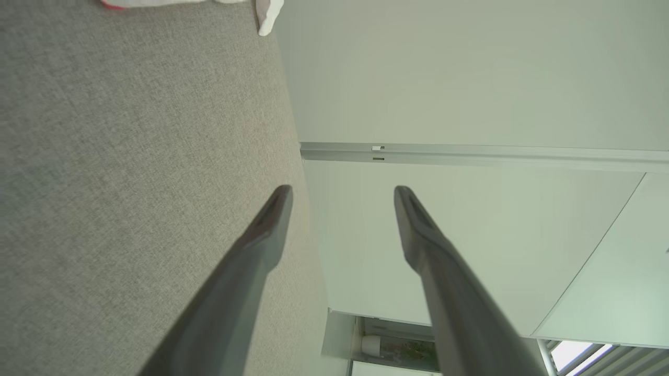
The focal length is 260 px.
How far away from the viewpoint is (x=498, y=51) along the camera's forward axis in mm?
534

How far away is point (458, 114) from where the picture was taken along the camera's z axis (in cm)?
62.9

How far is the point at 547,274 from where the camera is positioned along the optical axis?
0.895 metres

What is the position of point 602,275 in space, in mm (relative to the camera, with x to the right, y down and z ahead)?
(958, 349, 862)

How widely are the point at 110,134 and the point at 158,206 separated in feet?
0.168

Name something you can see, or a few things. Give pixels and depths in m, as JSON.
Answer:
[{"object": "garment", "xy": [269, 12], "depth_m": 0.263}]

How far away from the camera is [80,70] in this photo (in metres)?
0.112

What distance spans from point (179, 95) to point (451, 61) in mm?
573

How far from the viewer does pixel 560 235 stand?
793 mm

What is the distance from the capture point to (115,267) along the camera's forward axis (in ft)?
0.448

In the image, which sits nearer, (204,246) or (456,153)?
(204,246)

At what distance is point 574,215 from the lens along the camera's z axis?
74.6 centimetres

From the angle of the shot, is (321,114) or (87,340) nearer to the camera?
(87,340)

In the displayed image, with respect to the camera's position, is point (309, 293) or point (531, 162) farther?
point (531, 162)

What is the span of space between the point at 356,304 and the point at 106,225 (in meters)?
1.230

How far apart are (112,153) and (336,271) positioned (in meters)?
1.040

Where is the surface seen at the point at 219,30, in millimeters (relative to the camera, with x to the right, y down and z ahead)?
(-94, -122, 202)

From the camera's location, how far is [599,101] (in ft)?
1.822
